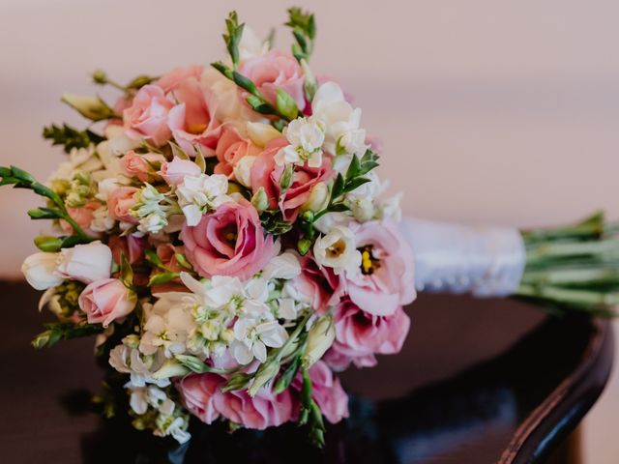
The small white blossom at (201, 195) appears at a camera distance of 25 in.
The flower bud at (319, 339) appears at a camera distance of 27 in.
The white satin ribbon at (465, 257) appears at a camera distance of 33 in.
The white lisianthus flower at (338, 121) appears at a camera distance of 26 in.
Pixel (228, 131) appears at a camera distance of 27 in.
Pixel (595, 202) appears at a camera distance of 44 in.
